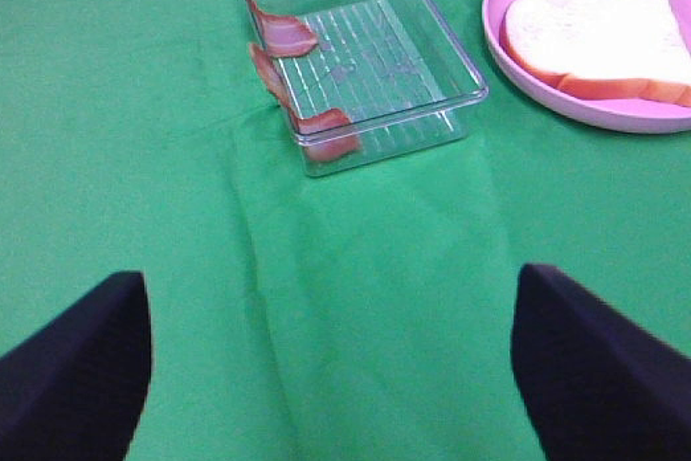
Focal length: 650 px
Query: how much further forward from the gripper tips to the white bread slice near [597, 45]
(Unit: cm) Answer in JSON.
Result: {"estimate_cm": 37.2}
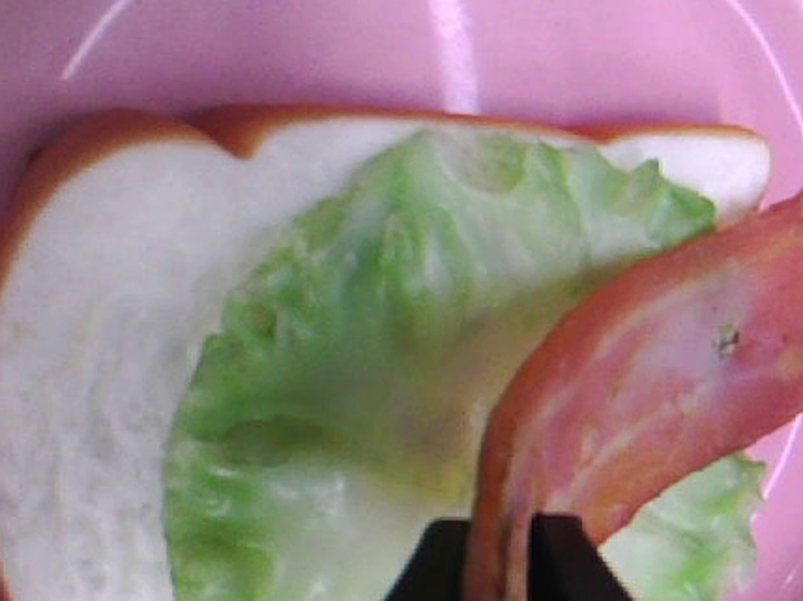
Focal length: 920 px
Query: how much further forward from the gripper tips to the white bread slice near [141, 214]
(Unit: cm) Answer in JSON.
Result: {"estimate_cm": 2.3}
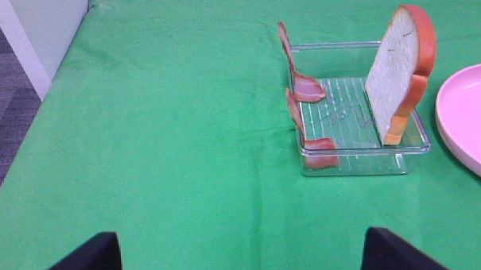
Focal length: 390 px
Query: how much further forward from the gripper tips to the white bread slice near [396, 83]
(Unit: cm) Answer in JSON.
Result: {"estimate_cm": 32.7}
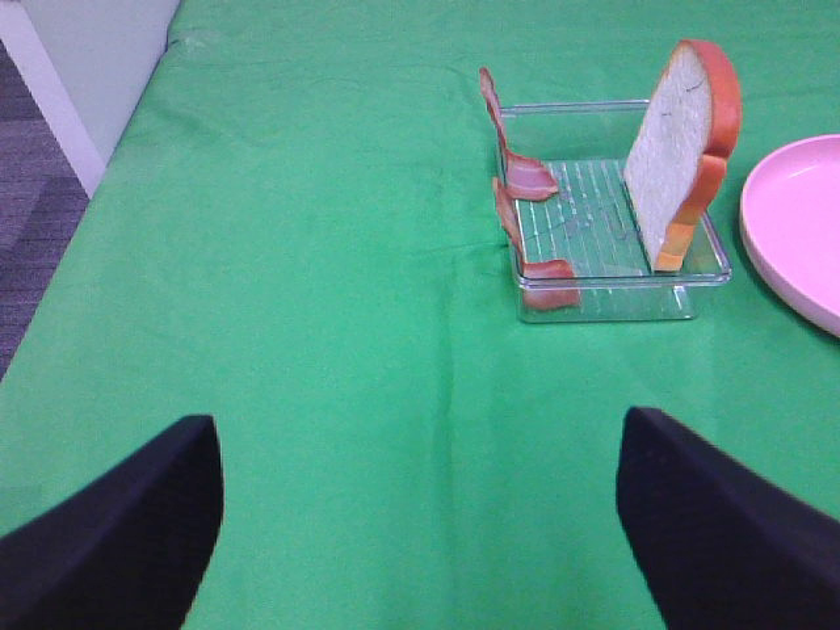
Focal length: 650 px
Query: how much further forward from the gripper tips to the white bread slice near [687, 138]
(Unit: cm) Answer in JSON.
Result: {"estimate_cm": 31.7}
